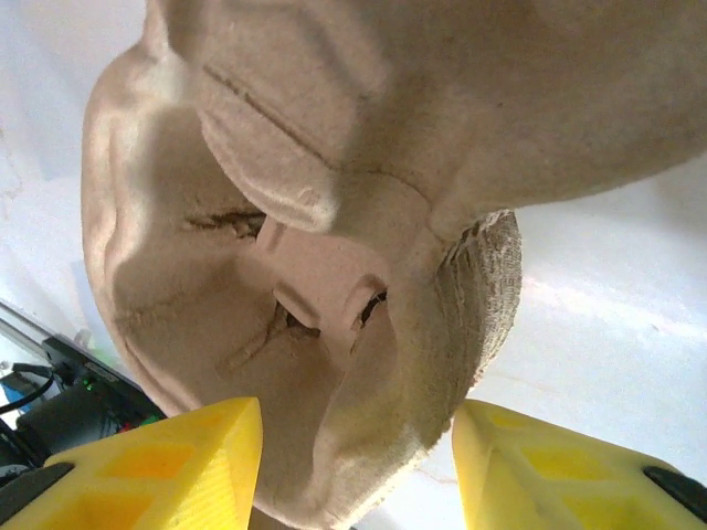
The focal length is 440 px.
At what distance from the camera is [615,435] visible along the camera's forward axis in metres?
0.14

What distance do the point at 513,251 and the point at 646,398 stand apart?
3.28 inches

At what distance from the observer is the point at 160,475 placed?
0.07 m

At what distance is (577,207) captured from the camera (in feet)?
0.41

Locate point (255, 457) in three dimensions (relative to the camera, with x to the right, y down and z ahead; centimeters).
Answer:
(-2.0, 4.0, 9.0)

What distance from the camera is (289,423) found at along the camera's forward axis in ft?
0.41

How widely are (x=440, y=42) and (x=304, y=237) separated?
81 mm

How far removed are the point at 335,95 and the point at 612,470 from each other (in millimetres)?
75

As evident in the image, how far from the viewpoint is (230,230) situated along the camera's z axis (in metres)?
0.14

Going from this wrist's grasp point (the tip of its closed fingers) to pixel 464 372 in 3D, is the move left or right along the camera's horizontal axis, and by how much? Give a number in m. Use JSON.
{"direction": "right", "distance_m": 0.022}

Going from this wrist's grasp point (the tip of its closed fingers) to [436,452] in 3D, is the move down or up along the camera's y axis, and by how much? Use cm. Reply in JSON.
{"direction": "down", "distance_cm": 5.1}

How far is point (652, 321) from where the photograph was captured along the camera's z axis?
12.6 cm

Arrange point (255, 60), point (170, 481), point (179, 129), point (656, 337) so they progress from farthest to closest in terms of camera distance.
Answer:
point (656, 337), point (179, 129), point (255, 60), point (170, 481)

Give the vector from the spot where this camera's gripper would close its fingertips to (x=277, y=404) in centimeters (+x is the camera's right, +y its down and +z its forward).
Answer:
(-2.4, 0.9, 3.8)

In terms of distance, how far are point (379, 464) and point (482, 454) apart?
0.03 metres

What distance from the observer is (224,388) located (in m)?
0.13

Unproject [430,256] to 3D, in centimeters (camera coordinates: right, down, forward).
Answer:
(1.5, -0.2, 8.1)

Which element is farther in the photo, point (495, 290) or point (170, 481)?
point (495, 290)

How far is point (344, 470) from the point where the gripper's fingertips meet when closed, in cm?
1.2

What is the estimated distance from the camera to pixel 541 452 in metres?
0.07

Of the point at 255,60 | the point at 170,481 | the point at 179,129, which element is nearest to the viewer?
the point at 170,481

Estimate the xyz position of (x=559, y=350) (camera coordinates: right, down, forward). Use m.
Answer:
(0.070, 0.029, 0.145)

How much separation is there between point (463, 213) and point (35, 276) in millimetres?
435

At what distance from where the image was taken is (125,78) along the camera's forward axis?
0.09 m

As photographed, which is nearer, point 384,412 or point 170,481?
point 170,481

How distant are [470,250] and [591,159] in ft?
0.09

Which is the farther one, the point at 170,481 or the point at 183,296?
the point at 183,296
